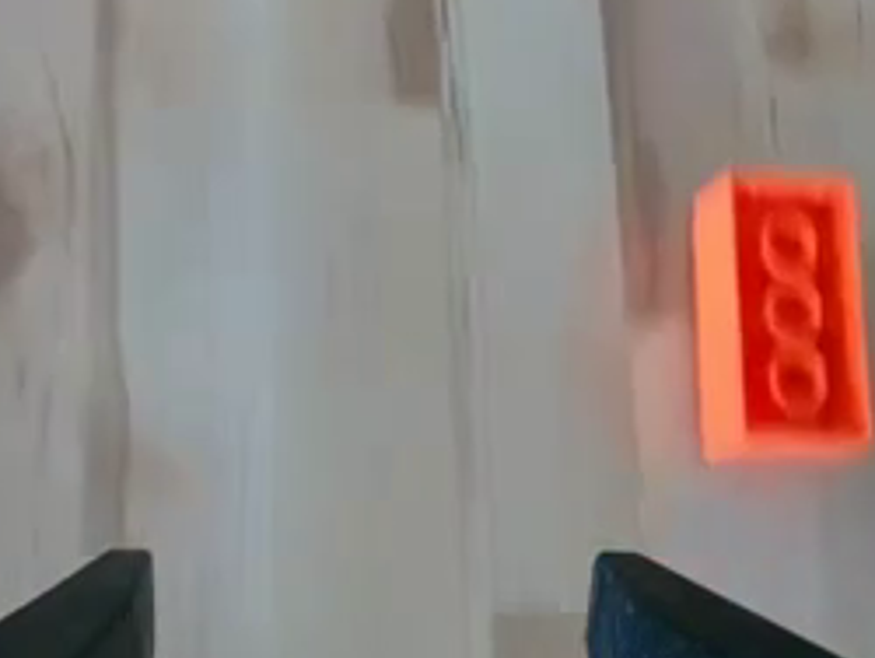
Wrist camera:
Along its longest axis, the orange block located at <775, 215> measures 7 centimeters.
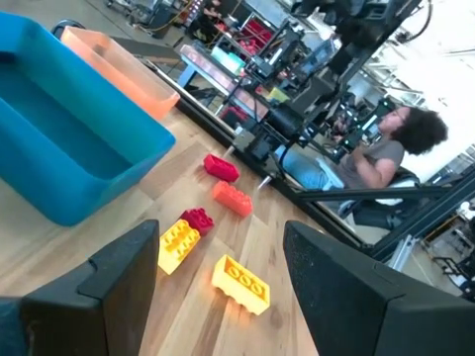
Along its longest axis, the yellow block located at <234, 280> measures 7 centimeters.
